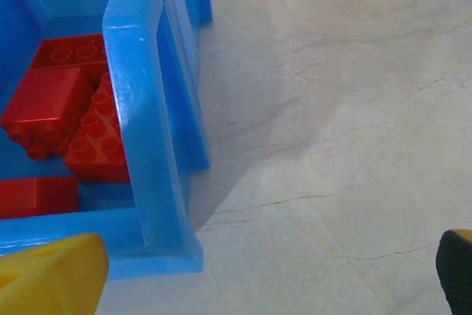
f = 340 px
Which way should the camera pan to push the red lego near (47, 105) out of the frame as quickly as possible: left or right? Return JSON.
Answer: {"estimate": "right"}
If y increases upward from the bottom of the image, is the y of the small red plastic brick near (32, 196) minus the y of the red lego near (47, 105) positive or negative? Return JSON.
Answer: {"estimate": "negative"}
